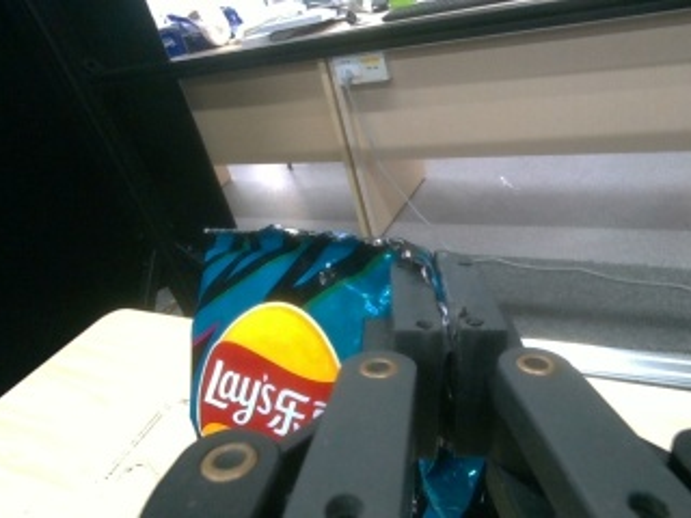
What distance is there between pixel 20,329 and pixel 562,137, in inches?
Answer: Approximately 59.1 in
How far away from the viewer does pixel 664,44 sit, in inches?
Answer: Approximately 41.7 in
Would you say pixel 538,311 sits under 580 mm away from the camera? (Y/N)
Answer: N
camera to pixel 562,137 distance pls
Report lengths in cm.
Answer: Approximately 129.5 cm
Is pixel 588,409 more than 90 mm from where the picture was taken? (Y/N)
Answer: N
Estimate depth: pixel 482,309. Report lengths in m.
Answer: Approximately 0.084 m
